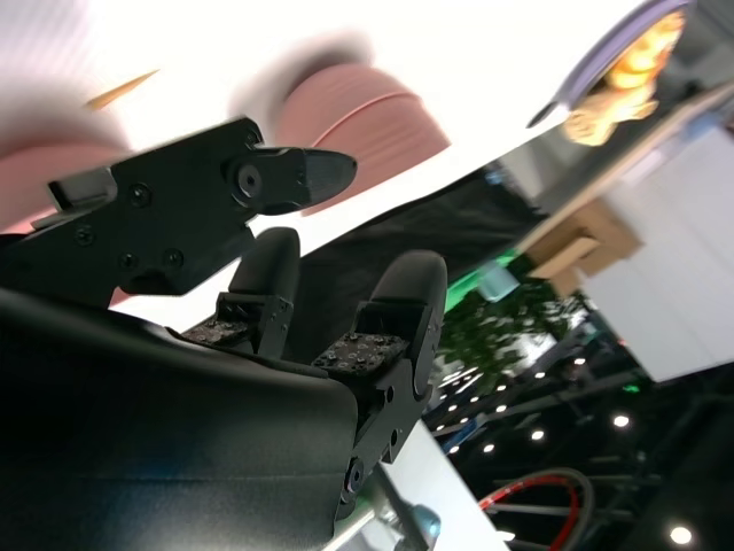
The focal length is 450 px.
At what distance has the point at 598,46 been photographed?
59.1 cm

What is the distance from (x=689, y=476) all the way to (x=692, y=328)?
1.361m

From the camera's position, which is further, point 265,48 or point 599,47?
point 599,47

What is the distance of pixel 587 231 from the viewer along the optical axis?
2.071 meters

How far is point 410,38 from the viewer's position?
358 millimetres

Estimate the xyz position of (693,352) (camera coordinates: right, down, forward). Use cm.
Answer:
(164.0, 37.7, 226.9)

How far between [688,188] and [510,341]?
2111 millimetres

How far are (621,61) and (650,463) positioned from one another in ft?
11.444

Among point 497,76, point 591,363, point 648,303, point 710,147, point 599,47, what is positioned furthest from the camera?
point 591,363

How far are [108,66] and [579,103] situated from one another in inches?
24.81

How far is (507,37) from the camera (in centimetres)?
43.9

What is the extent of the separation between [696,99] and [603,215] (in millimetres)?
637

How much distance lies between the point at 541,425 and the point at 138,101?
4.884m

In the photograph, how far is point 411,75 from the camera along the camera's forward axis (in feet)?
1.323

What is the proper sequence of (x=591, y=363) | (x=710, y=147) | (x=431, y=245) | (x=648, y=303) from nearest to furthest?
(x=431, y=245)
(x=710, y=147)
(x=648, y=303)
(x=591, y=363)

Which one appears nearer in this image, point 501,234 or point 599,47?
point 599,47

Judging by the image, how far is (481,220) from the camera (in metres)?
1.119

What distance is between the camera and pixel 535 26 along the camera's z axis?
0.453 meters

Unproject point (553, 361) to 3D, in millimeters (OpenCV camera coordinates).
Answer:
(1778, 799, 4374)

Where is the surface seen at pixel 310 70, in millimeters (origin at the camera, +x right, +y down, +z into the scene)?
(-42, -146, 316)

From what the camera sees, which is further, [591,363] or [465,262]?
[591,363]

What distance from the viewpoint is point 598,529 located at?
3.021 metres

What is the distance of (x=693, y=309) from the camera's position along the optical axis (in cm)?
215.9
